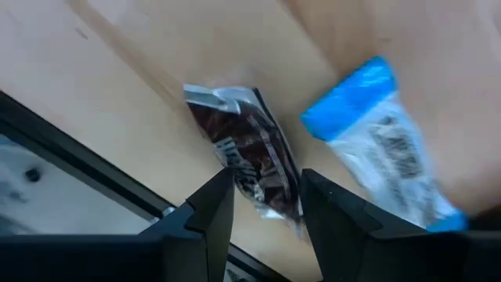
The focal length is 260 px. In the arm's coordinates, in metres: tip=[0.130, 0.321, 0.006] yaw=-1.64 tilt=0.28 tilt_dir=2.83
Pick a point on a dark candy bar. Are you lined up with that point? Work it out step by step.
Dark candy bar: at (254, 160)
Where the gripper would land: (273, 182)
Gap right in the image ≈ -0.009 m
Gap up in the image ≈ 0.013 m
Image right, in the arm's axes = (cos(yaw), sin(yaw)) = (cos(-1.64), sin(-1.64)) = (-0.069, -0.998)
Image up, in the arm's axes = (-sin(yaw), cos(yaw)) = (0.998, -0.069)
Move = gap right × image right + gap up × image up = -0.009 × (-0.069, -0.998) + 0.013 × (0.998, -0.069) = (0.014, 0.008) m
Goal = tip + move = (0.130, 0.321) + (0.014, 0.008) = (0.144, 0.329) m
Distance to move = √(0.014² + 0.008²) = 0.016 m
Lined up (within 0.02 m)? 0.016 < 0.02, so yes
